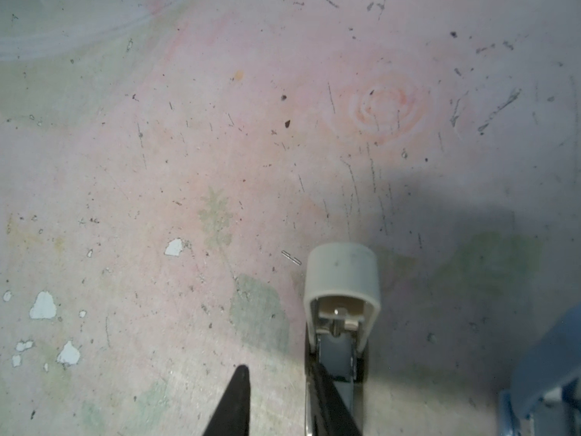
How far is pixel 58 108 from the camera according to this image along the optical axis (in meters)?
0.180

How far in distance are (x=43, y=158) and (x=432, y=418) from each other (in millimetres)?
279

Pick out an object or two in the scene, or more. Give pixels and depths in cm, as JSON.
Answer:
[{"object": "stapler", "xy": [340, 283], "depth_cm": 7.1}]

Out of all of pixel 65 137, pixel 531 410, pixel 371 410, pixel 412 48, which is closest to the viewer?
pixel 531 410

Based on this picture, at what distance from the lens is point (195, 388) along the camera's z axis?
141mm

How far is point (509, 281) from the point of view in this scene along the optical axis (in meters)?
0.129

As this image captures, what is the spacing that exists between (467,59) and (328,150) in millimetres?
84

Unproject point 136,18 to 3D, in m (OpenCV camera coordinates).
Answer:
(-0.107, -0.128, 0.180)

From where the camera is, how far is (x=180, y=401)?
0.141 m

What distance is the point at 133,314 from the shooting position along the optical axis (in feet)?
0.498

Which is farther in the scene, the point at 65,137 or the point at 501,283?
the point at 65,137

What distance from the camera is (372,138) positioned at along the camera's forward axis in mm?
147

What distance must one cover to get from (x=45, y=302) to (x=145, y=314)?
7.5 cm

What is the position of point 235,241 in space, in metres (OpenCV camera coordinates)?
(-0.032, 0.014, 0.149)

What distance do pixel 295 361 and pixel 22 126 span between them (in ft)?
0.799

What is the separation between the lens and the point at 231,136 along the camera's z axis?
15.8 centimetres

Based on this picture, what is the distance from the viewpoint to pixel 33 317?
0.161 m

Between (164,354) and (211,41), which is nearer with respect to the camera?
(164,354)
